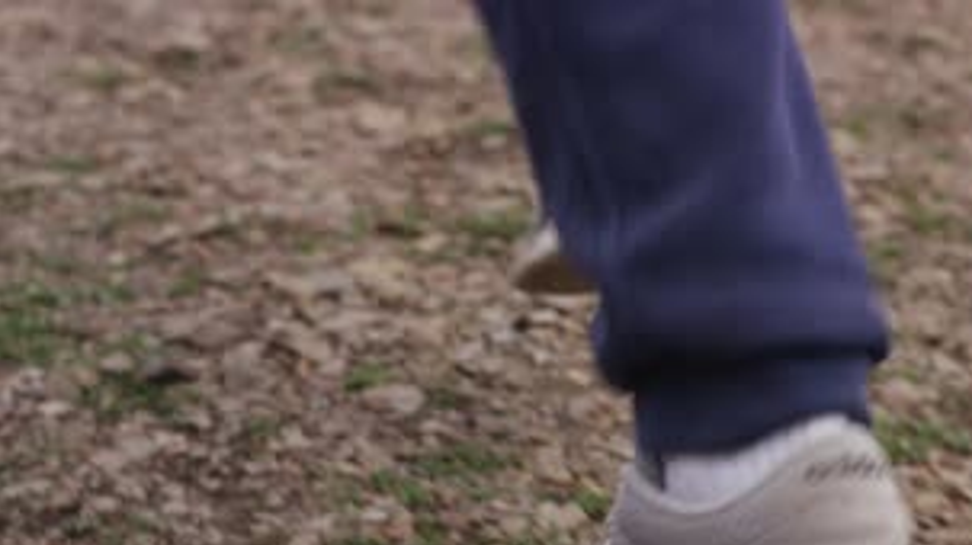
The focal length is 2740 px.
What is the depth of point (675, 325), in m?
1.451
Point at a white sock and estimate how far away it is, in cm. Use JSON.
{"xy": [739, 463], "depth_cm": 150.8}
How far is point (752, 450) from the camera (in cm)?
150.1
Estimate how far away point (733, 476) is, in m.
1.511
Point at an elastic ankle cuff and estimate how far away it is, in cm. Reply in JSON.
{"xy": [745, 402], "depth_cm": 148.1}
